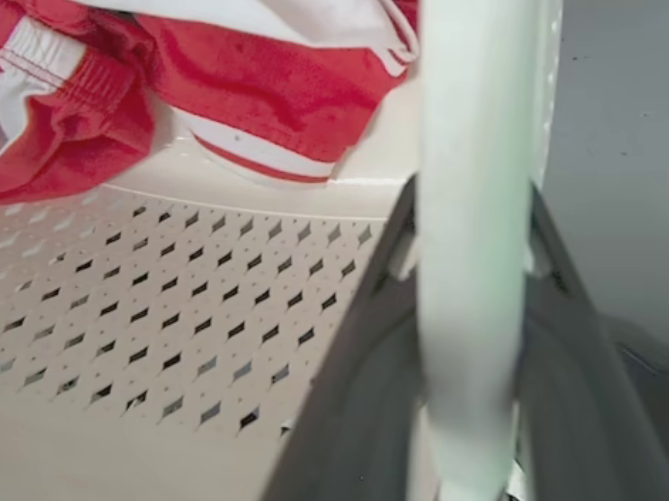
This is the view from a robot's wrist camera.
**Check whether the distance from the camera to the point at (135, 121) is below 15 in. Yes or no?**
yes

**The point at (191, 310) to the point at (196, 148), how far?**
roughly 2.5 in

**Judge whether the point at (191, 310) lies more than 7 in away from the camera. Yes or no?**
yes

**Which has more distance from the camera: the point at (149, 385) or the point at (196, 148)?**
the point at (196, 148)

